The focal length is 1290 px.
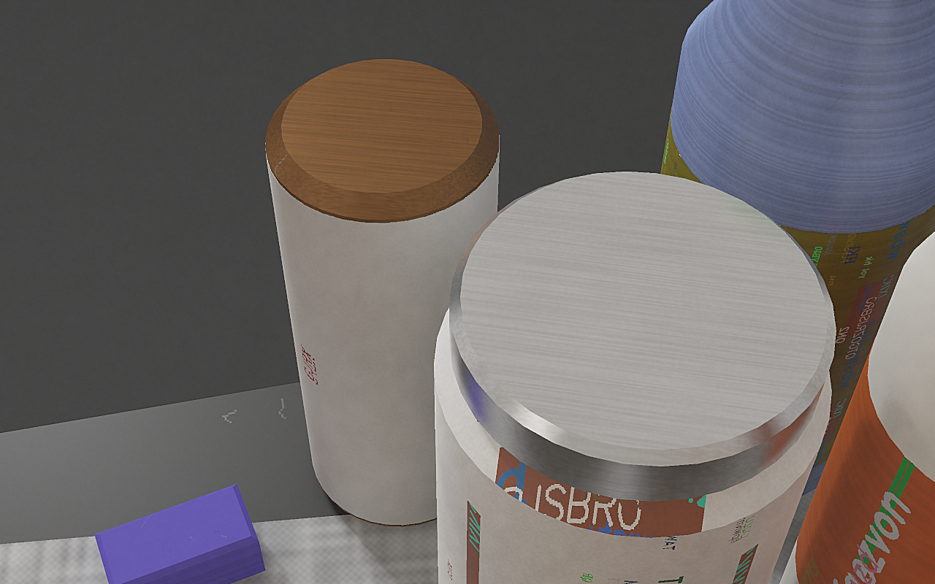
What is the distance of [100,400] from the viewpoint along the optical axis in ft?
3.792

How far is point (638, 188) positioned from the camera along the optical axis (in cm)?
25.6

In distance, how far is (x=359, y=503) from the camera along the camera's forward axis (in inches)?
14.33

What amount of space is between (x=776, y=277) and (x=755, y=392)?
0.092 feet

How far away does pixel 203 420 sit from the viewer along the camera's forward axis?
399 millimetres

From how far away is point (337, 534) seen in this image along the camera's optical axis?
37.2cm

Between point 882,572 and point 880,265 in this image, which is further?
point 880,265

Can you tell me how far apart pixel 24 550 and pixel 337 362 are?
0.122m

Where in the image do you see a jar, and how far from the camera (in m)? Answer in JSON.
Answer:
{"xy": [627, 387], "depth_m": 0.224}

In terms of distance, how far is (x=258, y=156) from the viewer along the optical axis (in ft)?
4.484

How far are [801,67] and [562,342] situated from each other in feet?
0.291

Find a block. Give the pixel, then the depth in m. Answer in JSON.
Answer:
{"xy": [185, 544], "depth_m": 0.348}

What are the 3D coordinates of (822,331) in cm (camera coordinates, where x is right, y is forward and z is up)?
(6.4, 23.2, -0.7)

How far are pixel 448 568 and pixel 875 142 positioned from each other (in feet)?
0.428

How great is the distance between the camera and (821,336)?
231 millimetres

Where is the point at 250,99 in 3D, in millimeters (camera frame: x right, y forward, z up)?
(-240, 1427, 213)

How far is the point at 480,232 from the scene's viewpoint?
0.249m

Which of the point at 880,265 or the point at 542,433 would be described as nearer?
the point at 542,433

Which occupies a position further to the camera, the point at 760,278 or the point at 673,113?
the point at 673,113
